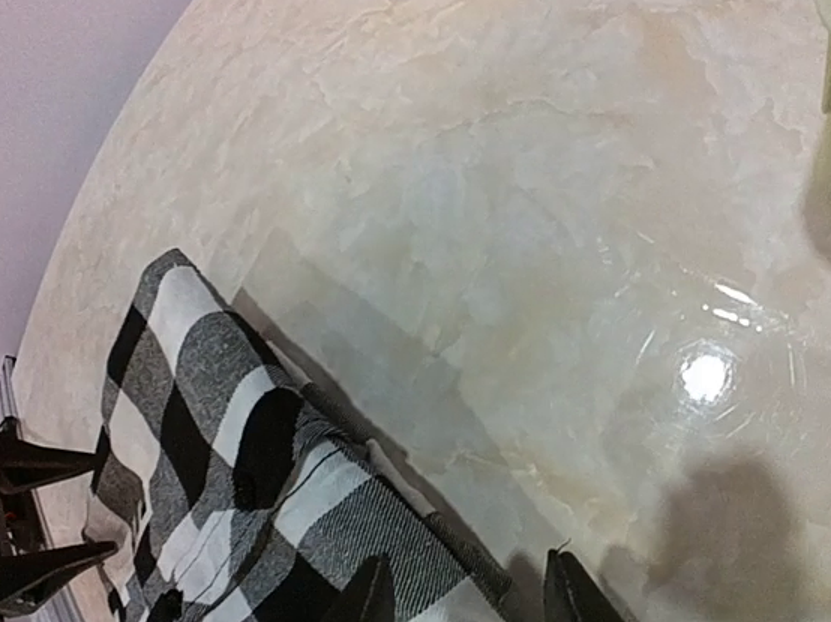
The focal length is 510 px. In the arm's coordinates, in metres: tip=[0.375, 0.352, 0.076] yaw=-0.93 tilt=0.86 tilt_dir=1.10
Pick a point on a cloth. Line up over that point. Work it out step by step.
Cloth: at (245, 510)
Going straight down, the gripper lands at: (565, 537)
Offset right in the picture ~ -0.091 m
Offset up in the picture ~ 0.008 m
Picture right, in the arm's axes = (cos(yaw), sin(yaw)) = (cos(-0.93), sin(-0.93)) = (0.598, -0.802)
Picture up, in the arm's axes = (-sin(yaw), cos(yaw)) = (0.802, 0.598)
Move = offset right * picture right + offset up * picture up = -0.091 * (0.598, -0.802) + 0.008 * (0.802, 0.598) = (-0.048, 0.078) m
Target = tip + move = (0.375, 0.352) + (-0.048, 0.078) = (0.327, 0.430) m
Distance to move = sqrt((-0.048)**2 + 0.078**2) = 0.092 m
Lined up before moving (within 0.02 m)? 0.092 >= 0.02, so no
